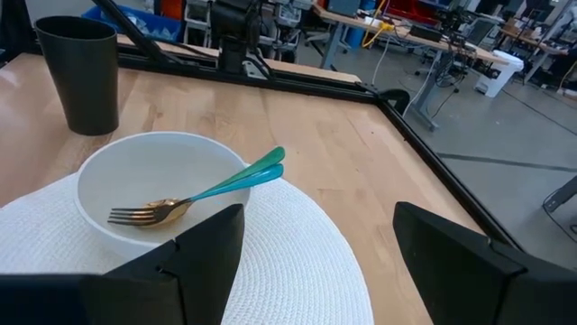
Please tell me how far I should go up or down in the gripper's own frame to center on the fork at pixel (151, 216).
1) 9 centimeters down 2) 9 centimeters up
1) 9 centimeters down
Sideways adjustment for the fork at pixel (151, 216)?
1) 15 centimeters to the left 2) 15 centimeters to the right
1) 15 centimeters to the left
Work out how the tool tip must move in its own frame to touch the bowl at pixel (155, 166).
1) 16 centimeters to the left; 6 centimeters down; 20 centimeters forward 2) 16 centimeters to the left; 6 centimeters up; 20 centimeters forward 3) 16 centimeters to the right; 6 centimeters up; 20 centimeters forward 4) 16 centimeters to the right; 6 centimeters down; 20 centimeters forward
1) 16 centimeters to the left; 6 centimeters down; 20 centimeters forward
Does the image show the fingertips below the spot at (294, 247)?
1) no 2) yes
1) no
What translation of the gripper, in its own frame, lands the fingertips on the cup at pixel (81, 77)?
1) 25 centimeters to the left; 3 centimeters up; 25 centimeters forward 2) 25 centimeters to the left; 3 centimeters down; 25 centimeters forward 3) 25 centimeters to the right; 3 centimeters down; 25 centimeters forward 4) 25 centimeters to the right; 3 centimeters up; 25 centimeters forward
1) 25 centimeters to the left; 3 centimeters up; 25 centimeters forward
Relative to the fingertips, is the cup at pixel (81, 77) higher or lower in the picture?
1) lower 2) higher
2) higher
